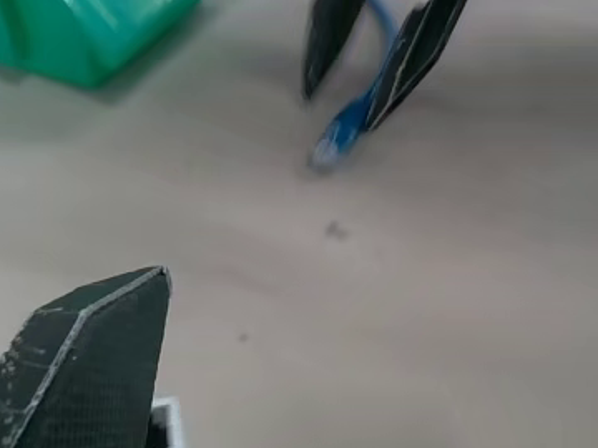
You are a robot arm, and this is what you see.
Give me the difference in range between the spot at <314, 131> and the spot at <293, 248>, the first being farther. approx. 5 centimeters
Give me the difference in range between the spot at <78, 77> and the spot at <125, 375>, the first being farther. approx. 20 centimeters
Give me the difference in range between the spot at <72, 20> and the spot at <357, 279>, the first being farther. approx. 5 centimeters
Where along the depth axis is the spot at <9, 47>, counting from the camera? approx. 29 centimeters
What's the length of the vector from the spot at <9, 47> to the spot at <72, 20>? approx. 4 centimeters
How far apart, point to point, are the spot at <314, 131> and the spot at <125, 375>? approx. 19 centimeters
